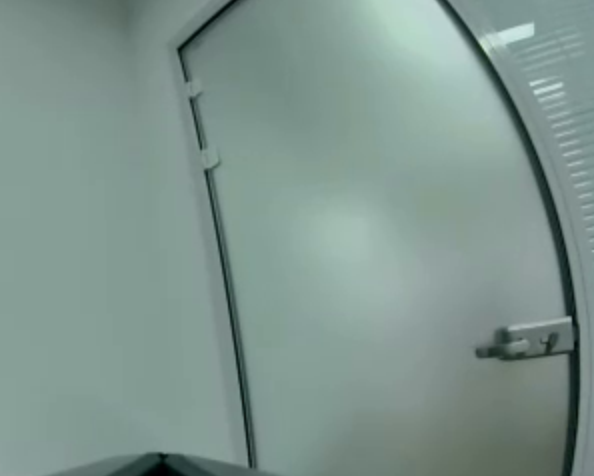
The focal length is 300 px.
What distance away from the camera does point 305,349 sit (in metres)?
0.816

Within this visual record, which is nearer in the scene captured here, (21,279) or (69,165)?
(21,279)

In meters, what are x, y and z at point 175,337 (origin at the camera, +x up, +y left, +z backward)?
(-0.349, 0.418, -0.975)

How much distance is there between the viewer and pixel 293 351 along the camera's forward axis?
2.725ft

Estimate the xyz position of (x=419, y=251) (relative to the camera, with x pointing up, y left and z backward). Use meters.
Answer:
(-0.023, -0.278, -0.737)

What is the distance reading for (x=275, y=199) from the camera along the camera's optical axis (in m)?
0.930

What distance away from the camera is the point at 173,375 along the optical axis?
91.9 centimetres

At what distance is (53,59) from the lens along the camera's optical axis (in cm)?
91.6

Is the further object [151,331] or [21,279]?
[151,331]

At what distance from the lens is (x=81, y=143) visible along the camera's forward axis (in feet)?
2.981

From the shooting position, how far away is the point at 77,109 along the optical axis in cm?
94.0

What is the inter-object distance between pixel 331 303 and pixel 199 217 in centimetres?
52.3

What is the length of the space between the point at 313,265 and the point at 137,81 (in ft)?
4.017

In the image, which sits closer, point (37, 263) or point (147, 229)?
point (37, 263)

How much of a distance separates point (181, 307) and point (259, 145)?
60.1cm

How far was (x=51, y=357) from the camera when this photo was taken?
57.2 centimetres

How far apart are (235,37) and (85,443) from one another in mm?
1472
